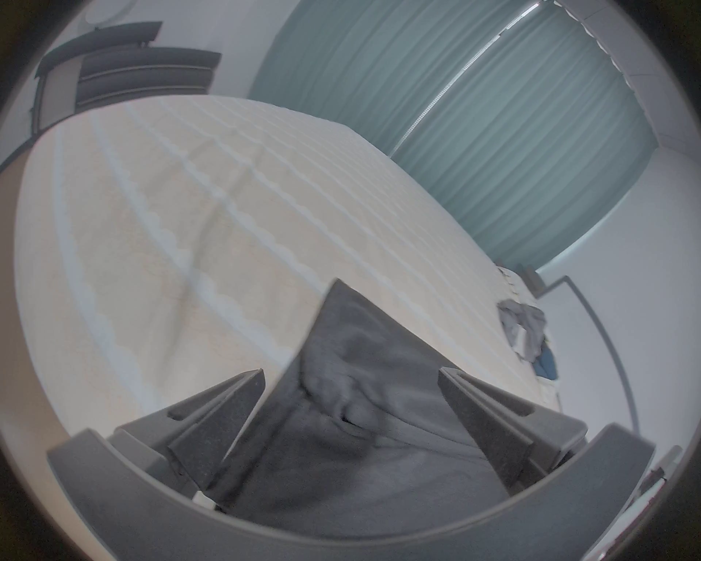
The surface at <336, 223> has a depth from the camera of 25.9 cm.
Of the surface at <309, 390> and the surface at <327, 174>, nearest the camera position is the surface at <309, 390>.
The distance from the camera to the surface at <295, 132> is 40.9 cm.
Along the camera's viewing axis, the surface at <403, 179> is 80.7 cm out.
